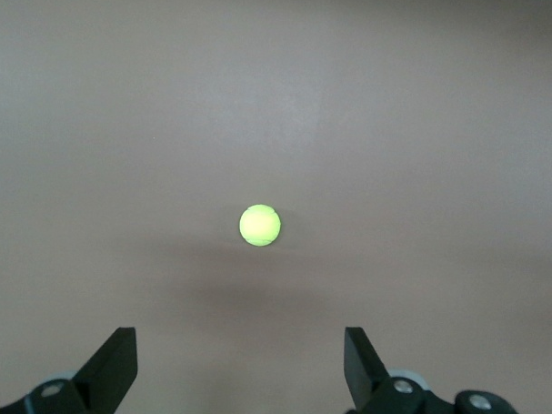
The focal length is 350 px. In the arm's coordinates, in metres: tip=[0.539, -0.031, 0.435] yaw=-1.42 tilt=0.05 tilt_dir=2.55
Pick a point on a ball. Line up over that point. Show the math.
Ball: pixel (259, 226)
Going straight down, the gripper lands at: (265, 208)
Gap right in the picture: about -0.010 m
Gap up in the picture: about -0.026 m
Picture right, in the arm's axes = (cos(yaw), sin(yaw)) = (cos(-1.42), sin(-1.42)) = (0.150, -0.989)
Picture up, in the arm's axes = (-sin(yaw), cos(yaw)) = (0.989, 0.150)
Move = gap right * picture right + gap up * picture up = -0.010 * (0.150, -0.989) + (-0.026) * (0.989, 0.150) = (-0.027, 0.006) m
Target = tip + move = (0.539, -0.031) + (-0.027, 0.006) = (0.512, -0.025) m
Length of the move = sqrt((-0.027)^2 + 0.006^2) = 0.028 m
Already lined up (within 0.02 m)? 0.028 >= 0.02, so no
